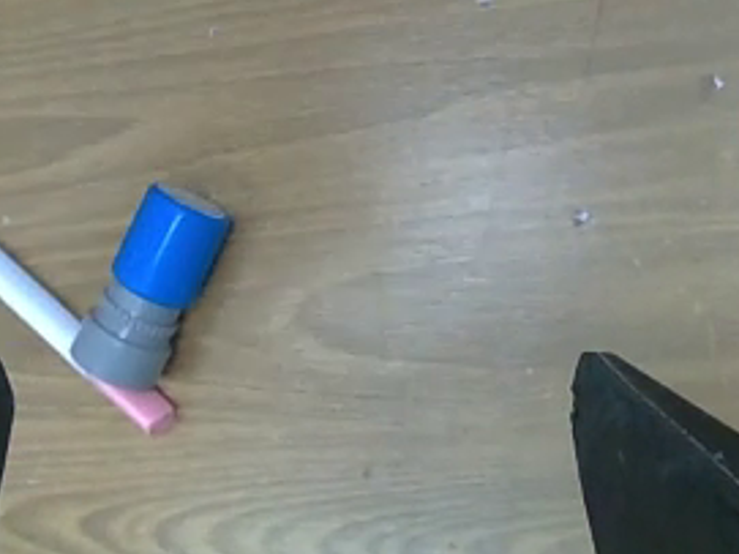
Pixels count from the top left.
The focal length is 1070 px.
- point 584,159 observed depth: 295 mm.
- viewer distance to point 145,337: 327 mm.
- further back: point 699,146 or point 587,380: Point 699,146.
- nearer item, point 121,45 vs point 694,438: Point 694,438.
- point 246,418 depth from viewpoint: 338 mm.
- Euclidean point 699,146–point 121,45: 191 mm.
